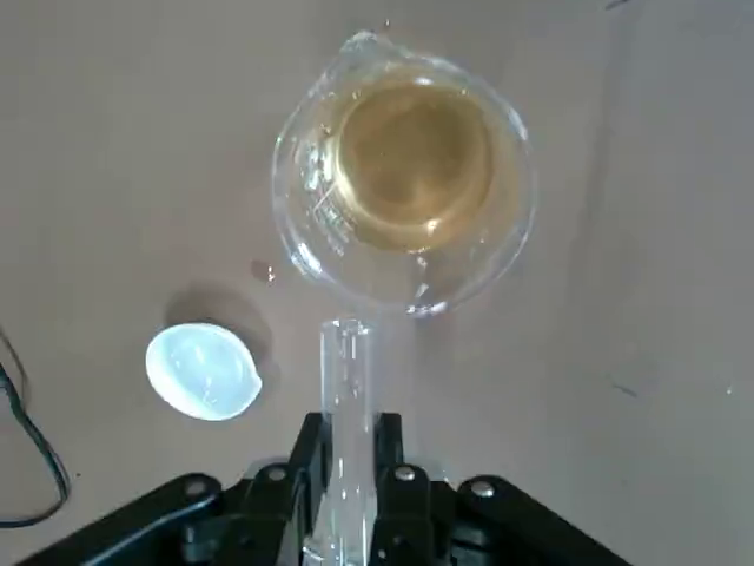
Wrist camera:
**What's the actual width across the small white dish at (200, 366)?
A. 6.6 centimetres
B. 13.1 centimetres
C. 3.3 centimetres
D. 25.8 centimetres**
A

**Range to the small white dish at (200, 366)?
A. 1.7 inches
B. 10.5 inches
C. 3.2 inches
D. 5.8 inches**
B

